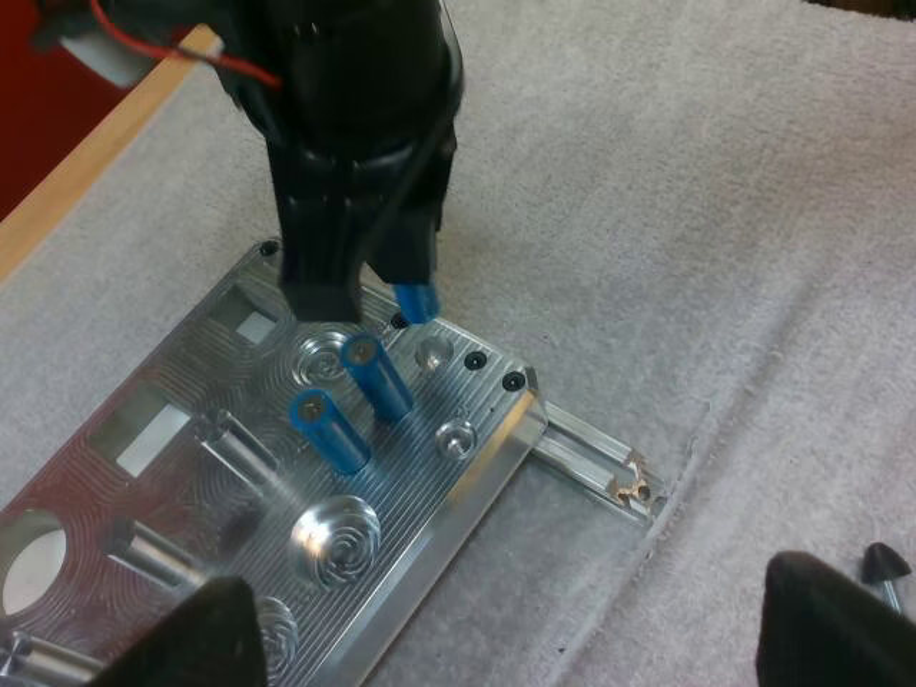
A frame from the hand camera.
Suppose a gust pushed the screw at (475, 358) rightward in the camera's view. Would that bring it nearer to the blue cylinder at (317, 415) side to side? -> no
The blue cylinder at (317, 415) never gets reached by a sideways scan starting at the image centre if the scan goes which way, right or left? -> right
